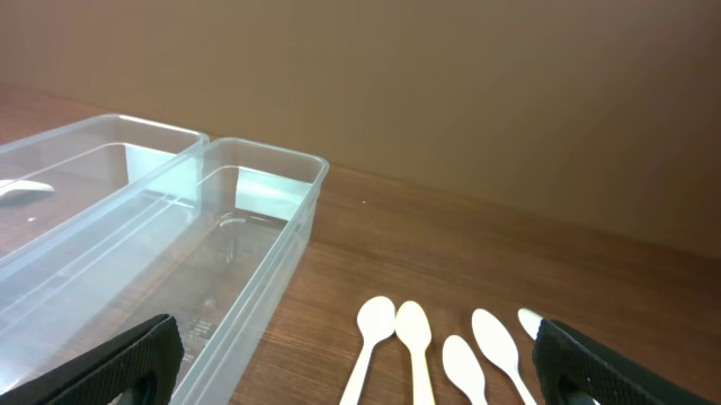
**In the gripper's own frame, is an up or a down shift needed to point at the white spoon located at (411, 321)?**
Down

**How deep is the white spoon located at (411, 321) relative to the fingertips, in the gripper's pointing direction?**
20.1 cm

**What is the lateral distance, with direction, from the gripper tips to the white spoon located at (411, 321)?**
Right by 5.1 cm

